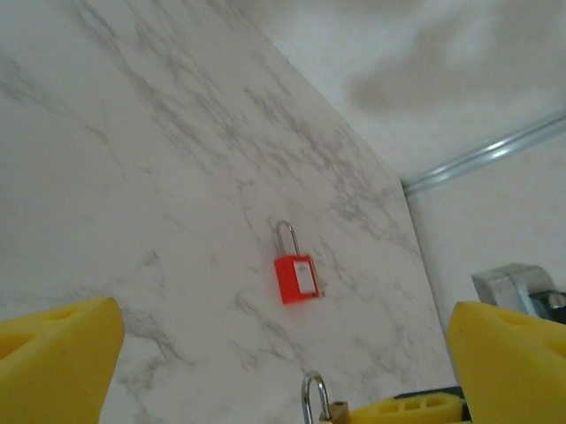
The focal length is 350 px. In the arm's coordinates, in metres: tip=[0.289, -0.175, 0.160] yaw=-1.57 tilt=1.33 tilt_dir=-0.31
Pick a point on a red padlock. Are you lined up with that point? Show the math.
Red padlock: pixel (295, 273)
Going straight down, the gripper lands at: (52, 384)
Error right in the picture: about 0.167 m
Error up in the picture: about 0.125 m
Picture right, in the arm's axes = (cos(yaw), sin(yaw)) = (cos(-1.57), sin(-1.57)) = (0.001, -1.000)
Picture up, in the arm's axes = (-sin(yaw), cos(yaw)) = (1.000, 0.001)
Move = error right * picture right + error up * picture up = 0.167 * (0.001, -1.000) + 0.125 * (1.000, 0.001) = (0.125, -0.167) m
New position = tip + move = (0.289, -0.175) + (0.125, -0.167) = (0.414, -0.342) m
Length of the move = sqrt(0.125^2 + (-0.167)^2) = 0.209 m
Lined up (within 0.02 m)? 0.209 >= 0.02, so no
